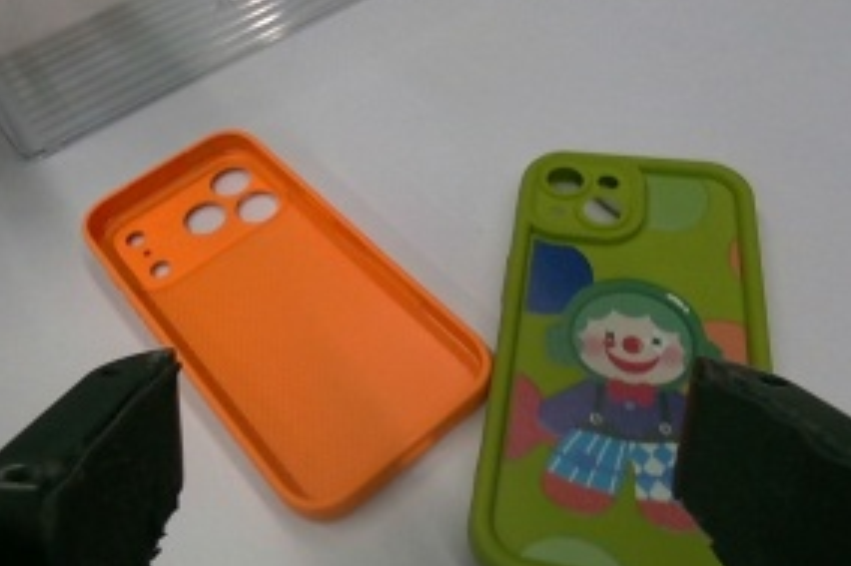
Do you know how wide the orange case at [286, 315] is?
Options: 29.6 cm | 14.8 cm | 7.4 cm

7.4 cm

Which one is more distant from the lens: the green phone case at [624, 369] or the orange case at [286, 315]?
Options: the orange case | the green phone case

the orange case

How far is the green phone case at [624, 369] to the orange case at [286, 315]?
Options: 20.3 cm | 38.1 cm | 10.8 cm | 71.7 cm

10.8 cm

